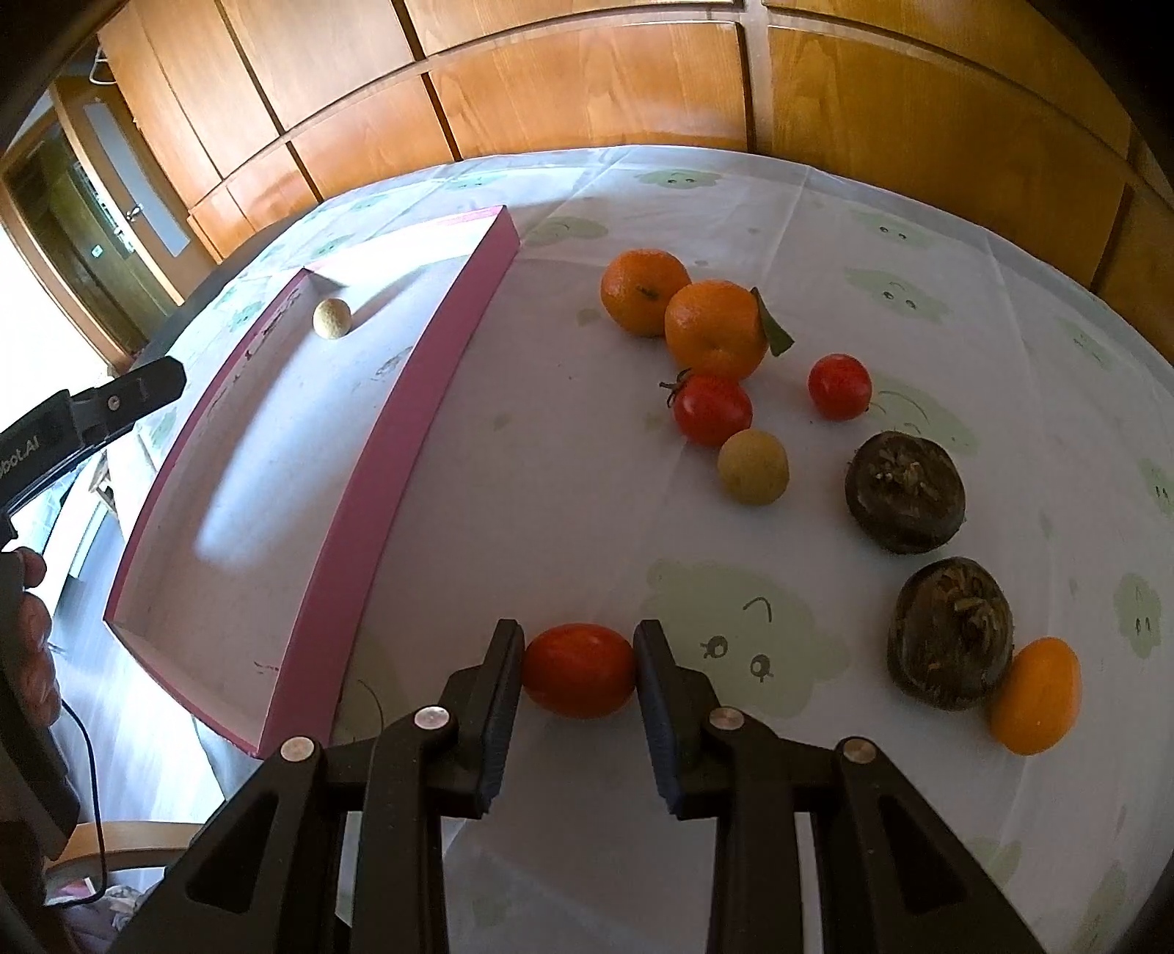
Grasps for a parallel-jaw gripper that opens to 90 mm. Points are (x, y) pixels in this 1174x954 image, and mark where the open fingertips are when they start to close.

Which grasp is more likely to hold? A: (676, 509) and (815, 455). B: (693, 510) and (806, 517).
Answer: A

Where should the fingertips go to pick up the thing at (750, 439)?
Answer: [[694, 473], [803, 481]]

